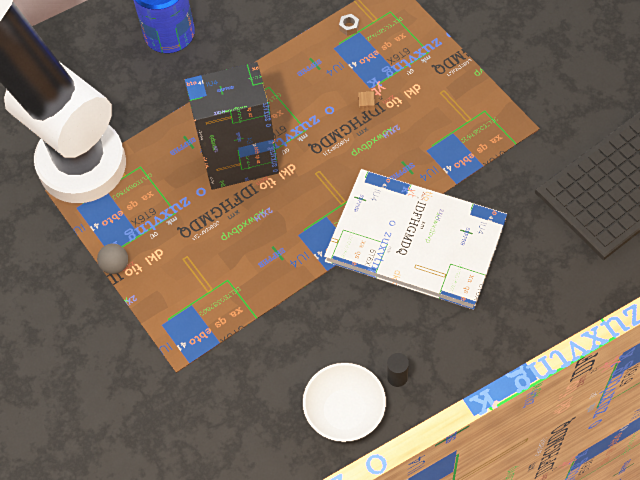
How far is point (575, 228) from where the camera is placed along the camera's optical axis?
165.5cm

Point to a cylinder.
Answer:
(397, 369)

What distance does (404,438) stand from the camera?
1.021 metres

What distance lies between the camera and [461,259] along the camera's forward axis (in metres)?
1.634

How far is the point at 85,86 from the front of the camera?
1.585m

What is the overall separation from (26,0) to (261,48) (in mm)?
382

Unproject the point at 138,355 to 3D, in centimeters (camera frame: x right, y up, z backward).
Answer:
(-23.0, -14.6, -161.3)

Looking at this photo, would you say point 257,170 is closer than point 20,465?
No

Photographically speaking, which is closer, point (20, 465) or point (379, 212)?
point (20, 465)

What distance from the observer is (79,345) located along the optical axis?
1.623 metres

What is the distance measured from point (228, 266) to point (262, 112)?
214 mm

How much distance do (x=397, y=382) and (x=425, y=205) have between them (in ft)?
0.818

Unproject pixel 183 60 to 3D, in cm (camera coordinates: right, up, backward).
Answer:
(-19.5, 25.7, -181.8)

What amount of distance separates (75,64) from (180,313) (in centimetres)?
43.0

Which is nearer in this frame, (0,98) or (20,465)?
(20,465)

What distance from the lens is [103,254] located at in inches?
64.37

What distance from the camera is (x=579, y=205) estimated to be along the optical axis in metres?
1.664

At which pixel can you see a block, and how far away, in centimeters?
[366,101], 175.2 centimeters

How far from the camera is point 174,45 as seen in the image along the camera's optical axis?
180.7 centimetres
